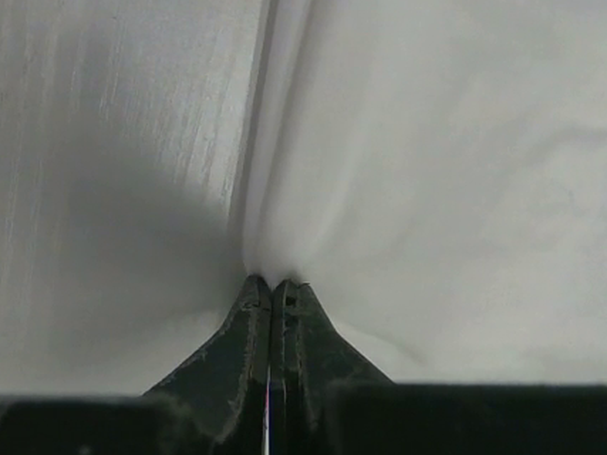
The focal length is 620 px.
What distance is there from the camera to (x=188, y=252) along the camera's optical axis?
0.456 feet

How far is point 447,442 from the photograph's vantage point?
0.105ft

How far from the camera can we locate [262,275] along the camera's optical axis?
0.149 meters

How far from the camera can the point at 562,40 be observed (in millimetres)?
159

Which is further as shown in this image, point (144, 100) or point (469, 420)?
point (144, 100)

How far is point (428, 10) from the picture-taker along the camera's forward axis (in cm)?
13.8

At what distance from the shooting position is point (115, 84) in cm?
11.8

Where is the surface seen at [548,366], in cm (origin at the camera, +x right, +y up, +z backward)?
(8.4, -4.8, -21.4)

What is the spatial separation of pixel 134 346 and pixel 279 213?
0.046 m

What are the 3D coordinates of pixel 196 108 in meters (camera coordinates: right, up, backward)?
(-0.022, 0.025, -0.127)

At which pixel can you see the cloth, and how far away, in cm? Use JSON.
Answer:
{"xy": [542, 115], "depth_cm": 16.6}

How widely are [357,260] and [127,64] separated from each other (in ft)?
0.244

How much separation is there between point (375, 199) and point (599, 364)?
130mm

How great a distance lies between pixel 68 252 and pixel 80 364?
0.028 meters

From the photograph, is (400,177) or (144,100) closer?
(144,100)

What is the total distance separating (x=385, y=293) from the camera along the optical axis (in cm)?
16.7

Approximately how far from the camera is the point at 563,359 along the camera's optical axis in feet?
0.709

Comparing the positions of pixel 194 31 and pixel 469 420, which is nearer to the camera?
pixel 469 420
